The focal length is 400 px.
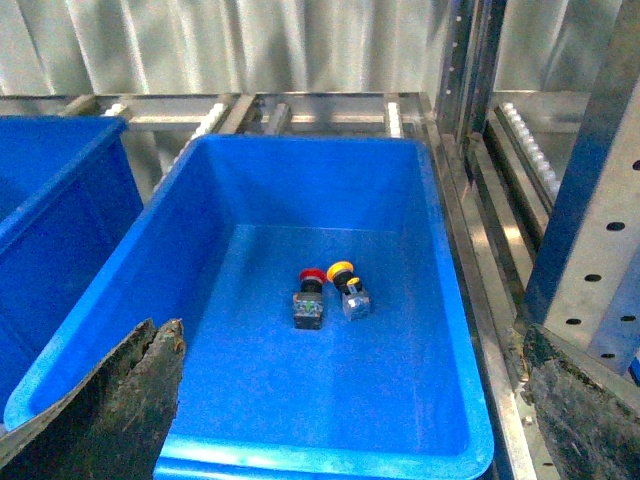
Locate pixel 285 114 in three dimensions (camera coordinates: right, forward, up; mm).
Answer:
(-92, 1041, 341)

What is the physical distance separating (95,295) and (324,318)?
11.19 inches

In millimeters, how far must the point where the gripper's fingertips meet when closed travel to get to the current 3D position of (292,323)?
443

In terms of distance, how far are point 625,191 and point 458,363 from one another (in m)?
0.165

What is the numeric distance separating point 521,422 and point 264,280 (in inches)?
14.77

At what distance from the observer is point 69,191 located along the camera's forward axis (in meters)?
0.481

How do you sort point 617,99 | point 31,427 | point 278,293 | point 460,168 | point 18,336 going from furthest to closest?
point 460,168
point 278,293
point 18,336
point 617,99
point 31,427

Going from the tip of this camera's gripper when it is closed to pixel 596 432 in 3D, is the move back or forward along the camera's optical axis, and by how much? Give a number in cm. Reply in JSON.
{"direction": "back", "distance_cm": 2.4}

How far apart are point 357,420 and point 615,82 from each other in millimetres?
372

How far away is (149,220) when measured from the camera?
1.452 ft

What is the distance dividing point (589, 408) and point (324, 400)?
0.399 meters

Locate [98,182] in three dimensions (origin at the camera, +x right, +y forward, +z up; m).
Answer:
(-0.308, 0.549, 0.087)

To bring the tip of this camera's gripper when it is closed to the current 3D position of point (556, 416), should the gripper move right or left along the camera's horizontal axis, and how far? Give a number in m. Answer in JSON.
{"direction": "right", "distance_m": 0.044}

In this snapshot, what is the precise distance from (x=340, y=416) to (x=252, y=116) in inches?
31.59

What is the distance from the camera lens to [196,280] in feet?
1.932

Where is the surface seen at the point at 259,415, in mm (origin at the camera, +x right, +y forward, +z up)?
(-67, 437, -188)

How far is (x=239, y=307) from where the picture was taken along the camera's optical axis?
22.04 inches

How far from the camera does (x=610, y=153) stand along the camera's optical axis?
0.249m

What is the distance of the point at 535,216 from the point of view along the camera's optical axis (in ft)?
2.305

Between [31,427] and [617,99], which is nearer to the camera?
[31,427]

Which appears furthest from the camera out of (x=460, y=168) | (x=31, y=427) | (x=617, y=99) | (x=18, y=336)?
(x=460, y=168)

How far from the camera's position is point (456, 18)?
2.787 feet

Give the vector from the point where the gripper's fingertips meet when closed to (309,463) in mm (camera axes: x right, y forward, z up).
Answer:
(-15, 147, -114)

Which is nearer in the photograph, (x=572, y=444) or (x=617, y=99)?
(x=572, y=444)

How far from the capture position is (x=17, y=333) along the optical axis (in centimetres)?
40.9

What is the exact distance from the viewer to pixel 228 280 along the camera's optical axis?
1.981 feet

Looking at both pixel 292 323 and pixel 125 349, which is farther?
pixel 292 323
